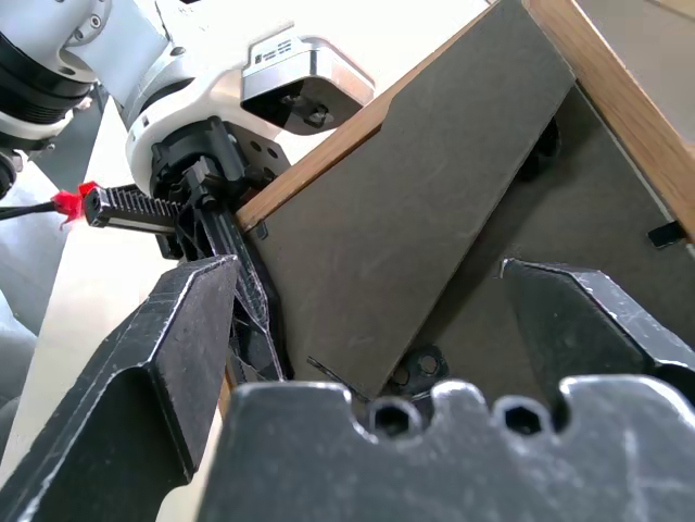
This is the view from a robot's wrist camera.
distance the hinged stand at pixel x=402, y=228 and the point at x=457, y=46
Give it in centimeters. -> 5.6 centimeters
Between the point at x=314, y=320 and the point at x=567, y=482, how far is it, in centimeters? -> 10.6 centimeters
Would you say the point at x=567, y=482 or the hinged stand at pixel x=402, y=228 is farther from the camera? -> the hinged stand at pixel x=402, y=228
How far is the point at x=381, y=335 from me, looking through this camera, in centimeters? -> 13.1 centimeters
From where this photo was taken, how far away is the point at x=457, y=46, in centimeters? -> 12.5 centimeters
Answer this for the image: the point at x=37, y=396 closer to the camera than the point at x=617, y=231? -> no
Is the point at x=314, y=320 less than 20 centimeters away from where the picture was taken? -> yes
